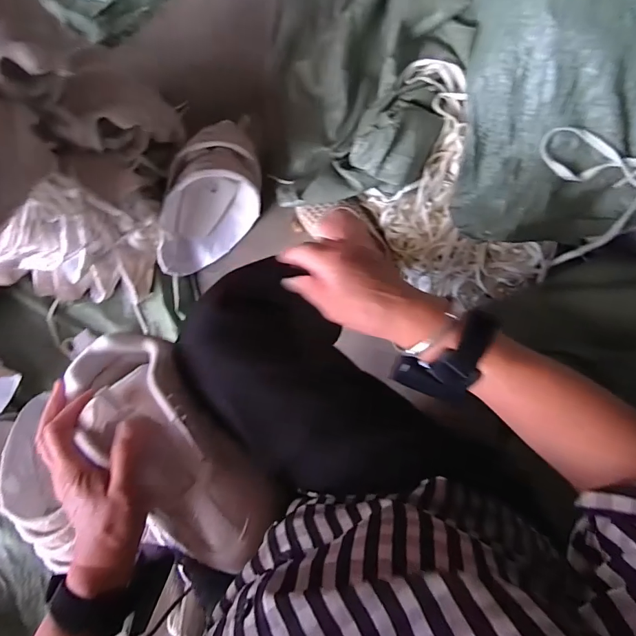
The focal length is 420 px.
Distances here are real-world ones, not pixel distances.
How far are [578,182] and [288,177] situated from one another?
0.48 metres

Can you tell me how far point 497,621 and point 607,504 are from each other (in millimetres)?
107

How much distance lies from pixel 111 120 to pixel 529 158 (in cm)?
55.6

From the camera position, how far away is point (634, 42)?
1.352 feet

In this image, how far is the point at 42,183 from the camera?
508mm

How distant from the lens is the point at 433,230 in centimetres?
66.9

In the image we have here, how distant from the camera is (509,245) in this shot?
2.168ft

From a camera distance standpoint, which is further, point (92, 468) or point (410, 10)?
point (410, 10)

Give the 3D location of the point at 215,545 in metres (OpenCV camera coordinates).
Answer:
(-0.091, 0.201, 0.368)

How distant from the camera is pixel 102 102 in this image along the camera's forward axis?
1.869 ft

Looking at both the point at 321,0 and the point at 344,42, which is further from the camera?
the point at 321,0

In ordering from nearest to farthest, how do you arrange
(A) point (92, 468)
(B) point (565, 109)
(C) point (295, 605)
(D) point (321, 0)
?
(C) point (295, 605), (A) point (92, 468), (B) point (565, 109), (D) point (321, 0)

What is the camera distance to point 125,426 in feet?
1.15

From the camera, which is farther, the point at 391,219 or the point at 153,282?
the point at 153,282

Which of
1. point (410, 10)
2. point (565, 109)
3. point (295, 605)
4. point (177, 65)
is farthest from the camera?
point (177, 65)

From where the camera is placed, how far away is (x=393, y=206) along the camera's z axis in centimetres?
71.2

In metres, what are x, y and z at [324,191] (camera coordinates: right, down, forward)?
(0.011, -0.216, 0.712)

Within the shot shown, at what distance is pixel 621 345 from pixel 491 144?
1.424ft

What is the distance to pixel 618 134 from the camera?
0.45 meters

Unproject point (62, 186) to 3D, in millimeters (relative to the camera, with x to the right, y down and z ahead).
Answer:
(-338, -174, 552)

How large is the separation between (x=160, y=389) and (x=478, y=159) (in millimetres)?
446

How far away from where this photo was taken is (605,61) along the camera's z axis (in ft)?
1.36

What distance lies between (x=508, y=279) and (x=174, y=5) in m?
0.84
